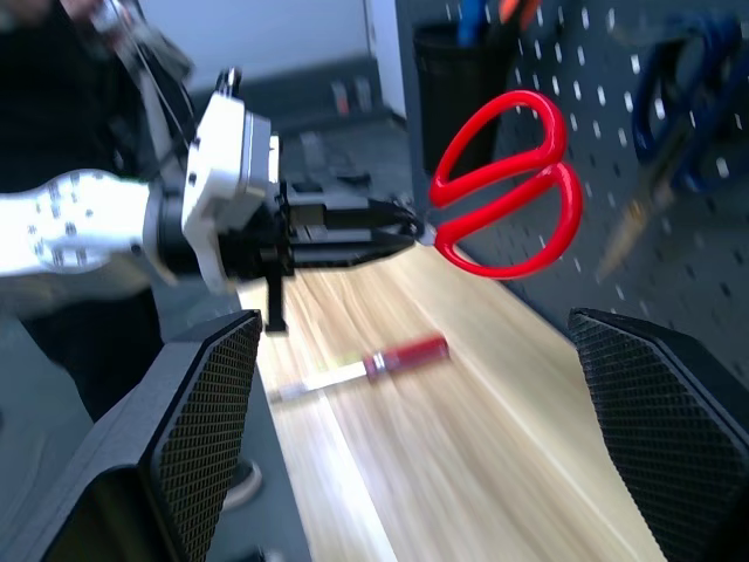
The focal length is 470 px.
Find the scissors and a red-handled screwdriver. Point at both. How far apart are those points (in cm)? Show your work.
Scissors: pixel (659, 160), depth ~ 27.5 cm
Red-handled screwdriver: pixel (402, 357), depth ~ 44.3 cm
Offset across the image ~ 20.3 cm
Depth offset = 44.3 - 27.5 = 16.8 cm
Distance = sqrt(offset across the image**2 + depth offset**2) = sqrt(20.3**2 + 16.8**2) = 26.4 cm
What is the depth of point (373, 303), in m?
0.541
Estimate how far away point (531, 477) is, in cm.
33.9
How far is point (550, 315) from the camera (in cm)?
46.0
